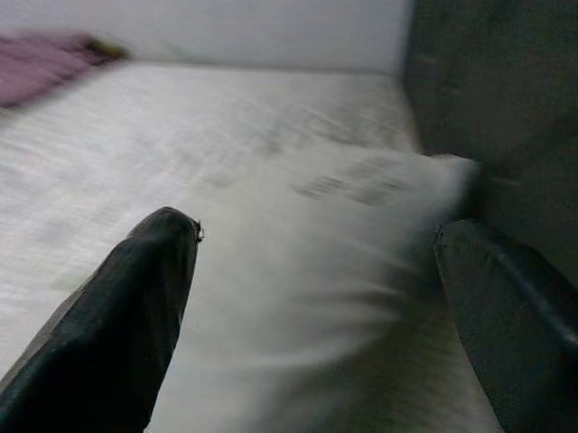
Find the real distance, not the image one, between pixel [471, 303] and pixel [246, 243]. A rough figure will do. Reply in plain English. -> My estimate is 11 inches.
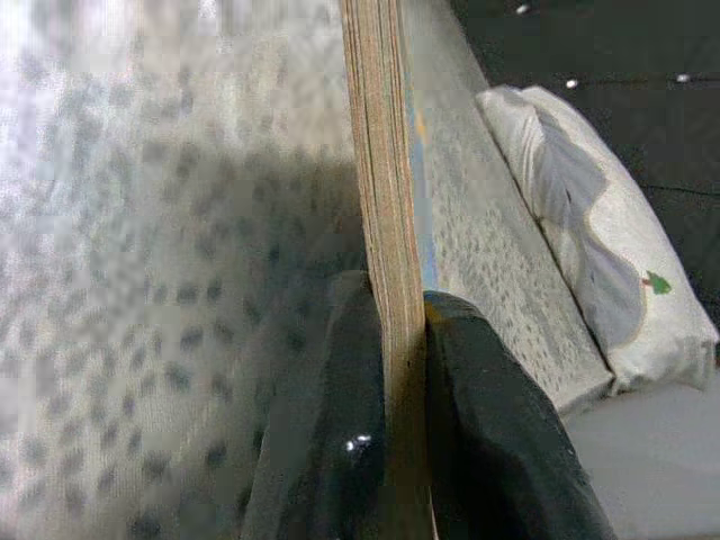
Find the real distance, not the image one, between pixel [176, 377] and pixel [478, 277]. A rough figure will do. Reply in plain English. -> My estimate is 12 inches.
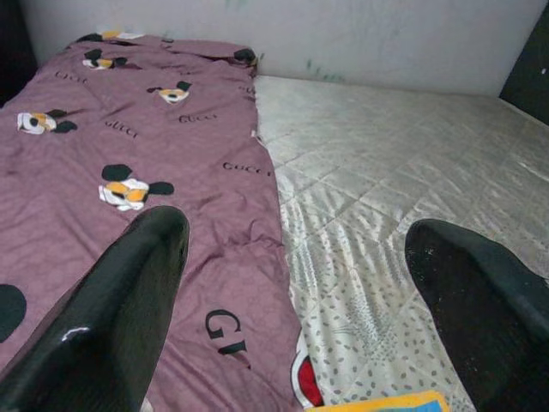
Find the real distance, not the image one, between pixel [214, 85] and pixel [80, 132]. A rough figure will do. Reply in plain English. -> My estimate is 16 inches.
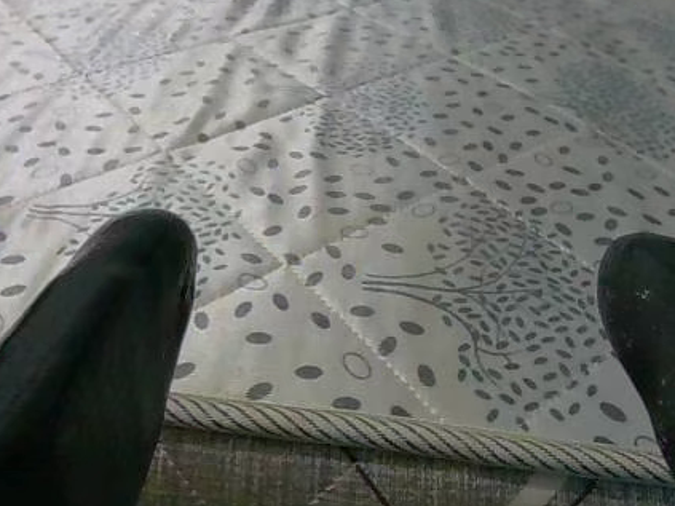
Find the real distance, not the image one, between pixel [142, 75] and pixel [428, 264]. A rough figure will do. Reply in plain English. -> My estimate is 8 inches.
